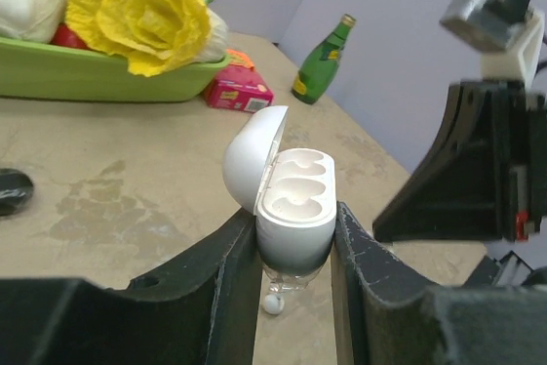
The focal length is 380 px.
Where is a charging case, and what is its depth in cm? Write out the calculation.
Position in the image: (287, 187)
Endpoints: (252, 116), (324, 262)
Size in pixels = sqrt((324 - 252)**2 + (262 - 116)**2) = 163 px
True size ~ 5.1 cm
Depth = focal length * true size / size in pixels = 380 * 5.1 / 163 = 11.9 cm
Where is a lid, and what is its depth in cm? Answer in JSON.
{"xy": [252, 149], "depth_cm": 10.9}
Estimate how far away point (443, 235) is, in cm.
25.2
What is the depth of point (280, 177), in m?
0.125
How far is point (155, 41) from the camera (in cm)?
40.7
